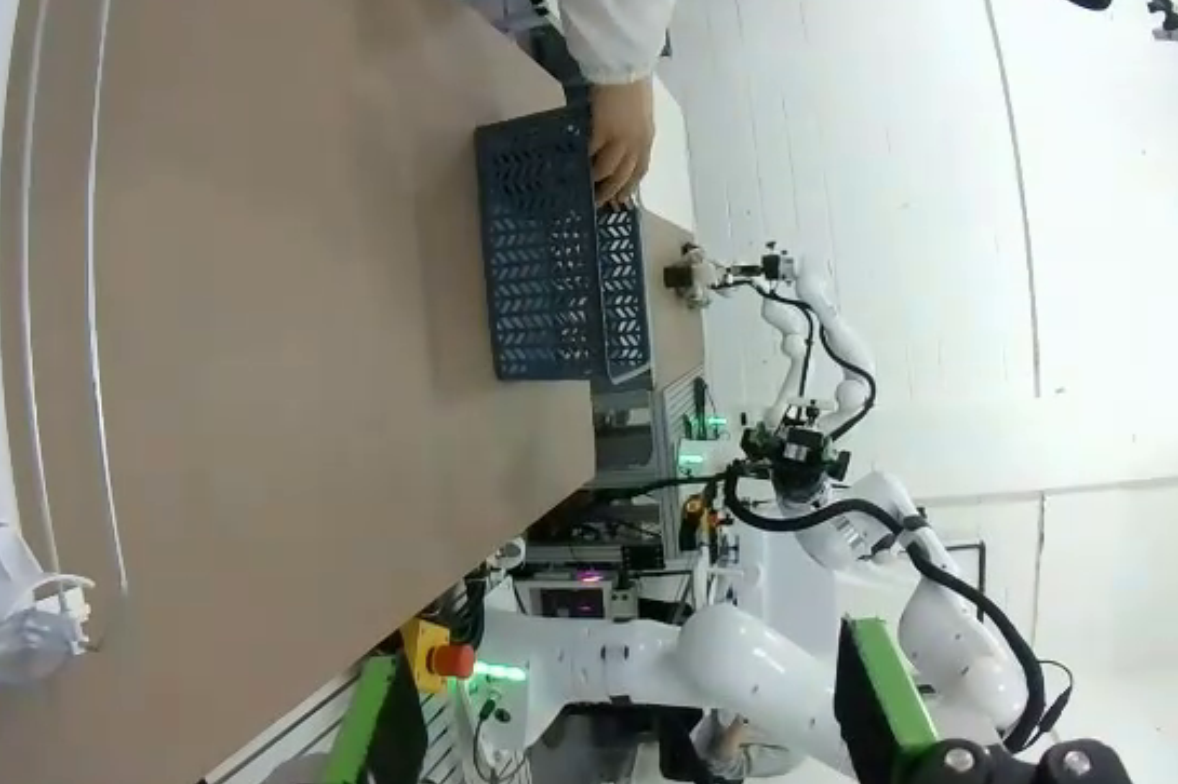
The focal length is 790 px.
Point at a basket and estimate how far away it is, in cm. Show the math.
Location: (563, 260)
Edge pixels: (551, 112), (573, 379)
Apparent size = √((573 − 551)² + (379 − 112)²) = 268 px
Real size ≈ 27.1 cm
Distance = focal length × real size ÷ apparent size = 790 × 27.1 ÷ 268 = 79.9 cm
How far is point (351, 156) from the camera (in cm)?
56.2
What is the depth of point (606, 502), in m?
2.975
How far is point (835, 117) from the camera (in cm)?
390.9
